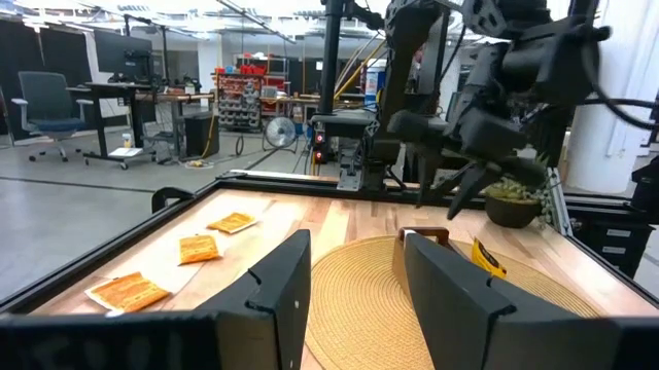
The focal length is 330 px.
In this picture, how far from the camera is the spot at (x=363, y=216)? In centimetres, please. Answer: 66.5 cm
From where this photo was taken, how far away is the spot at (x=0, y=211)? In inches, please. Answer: 94.9 in
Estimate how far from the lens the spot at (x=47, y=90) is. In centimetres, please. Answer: 329.9 cm
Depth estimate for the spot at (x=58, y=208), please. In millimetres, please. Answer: 2507 mm
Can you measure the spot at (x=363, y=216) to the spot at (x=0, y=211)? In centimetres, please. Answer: 303.8 cm
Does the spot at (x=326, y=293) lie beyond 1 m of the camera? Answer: No
